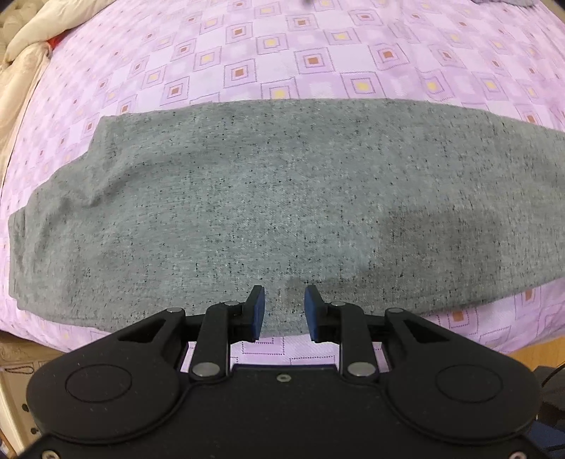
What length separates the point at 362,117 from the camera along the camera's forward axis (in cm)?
19.6

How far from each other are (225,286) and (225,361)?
125 mm

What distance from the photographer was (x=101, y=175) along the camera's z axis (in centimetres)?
21.7

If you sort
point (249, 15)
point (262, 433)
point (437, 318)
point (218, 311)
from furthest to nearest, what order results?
point (249, 15) → point (437, 318) → point (218, 311) → point (262, 433)

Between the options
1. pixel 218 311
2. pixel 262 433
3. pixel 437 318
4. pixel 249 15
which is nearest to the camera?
pixel 262 433

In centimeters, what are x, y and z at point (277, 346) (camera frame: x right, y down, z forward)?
(-0.6, 8.1, 18.3)

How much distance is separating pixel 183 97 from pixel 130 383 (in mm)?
271

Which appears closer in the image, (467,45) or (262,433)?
(262,433)

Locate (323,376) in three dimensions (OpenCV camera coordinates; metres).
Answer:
(0.010, 0.036, 0.060)

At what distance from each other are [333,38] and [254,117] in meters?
0.139

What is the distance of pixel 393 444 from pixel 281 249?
156mm

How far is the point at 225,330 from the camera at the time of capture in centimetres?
8.2

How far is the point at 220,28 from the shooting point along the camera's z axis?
9.82 inches

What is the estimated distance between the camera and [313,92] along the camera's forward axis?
0.701 ft

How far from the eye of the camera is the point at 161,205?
0.201 metres

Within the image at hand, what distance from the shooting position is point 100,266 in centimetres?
20.7

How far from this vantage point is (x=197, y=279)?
0.623 feet

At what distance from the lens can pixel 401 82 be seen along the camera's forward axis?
0.203 meters

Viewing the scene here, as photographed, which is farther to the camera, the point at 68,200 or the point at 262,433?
the point at 68,200

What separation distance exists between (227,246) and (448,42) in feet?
1.064

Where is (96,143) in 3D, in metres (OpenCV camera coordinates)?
(-0.206, -0.101, 0.224)

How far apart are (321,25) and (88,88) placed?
356 mm

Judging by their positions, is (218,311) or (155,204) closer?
(218,311)
